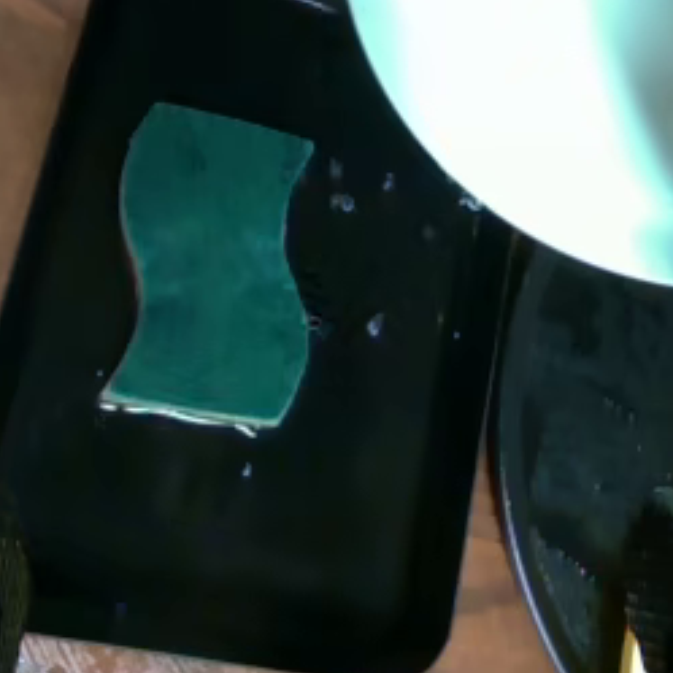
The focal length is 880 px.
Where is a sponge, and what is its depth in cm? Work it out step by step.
Location: (220, 266)
Edges: (201, 421), (228, 117)
Size in the image = sqrt((228 - 201)^2 + (421 - 117)^2) = 305 px
Real size ≈ 11.9 cm
Distance from the camera = focal length * real size / size in the image = 880 * 11.9 / 305 = 34.3 cm
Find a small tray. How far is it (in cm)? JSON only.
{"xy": [68, 468], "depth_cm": 33.5}
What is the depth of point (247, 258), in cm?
34.7
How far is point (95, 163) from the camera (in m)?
0.36
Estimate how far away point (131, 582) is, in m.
0.33
